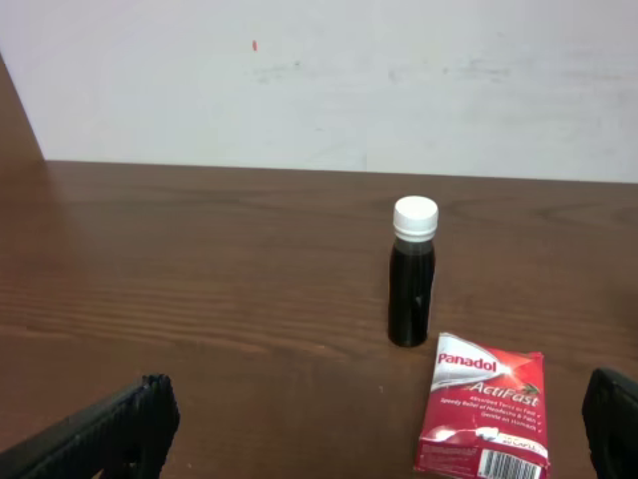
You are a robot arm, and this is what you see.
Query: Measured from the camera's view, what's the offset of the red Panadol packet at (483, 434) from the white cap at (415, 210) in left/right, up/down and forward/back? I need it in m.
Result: right: 0.031 metres / down: 0.124 metres / back: 0.055 metres
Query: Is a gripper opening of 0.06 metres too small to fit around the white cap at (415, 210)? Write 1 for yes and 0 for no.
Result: 0
